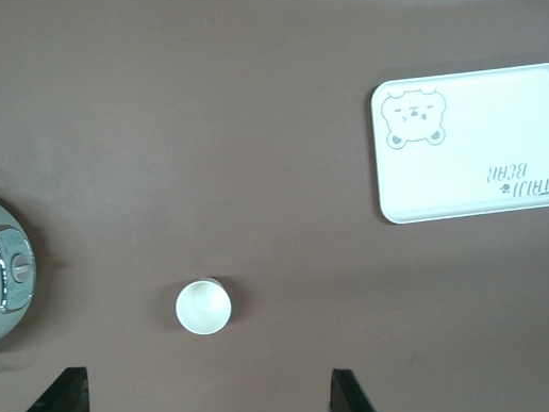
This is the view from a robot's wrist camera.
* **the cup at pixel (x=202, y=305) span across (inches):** 3
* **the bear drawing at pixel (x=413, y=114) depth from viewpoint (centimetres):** 64
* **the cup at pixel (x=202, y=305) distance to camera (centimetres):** 58
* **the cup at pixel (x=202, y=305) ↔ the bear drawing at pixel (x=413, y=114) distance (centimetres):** 44
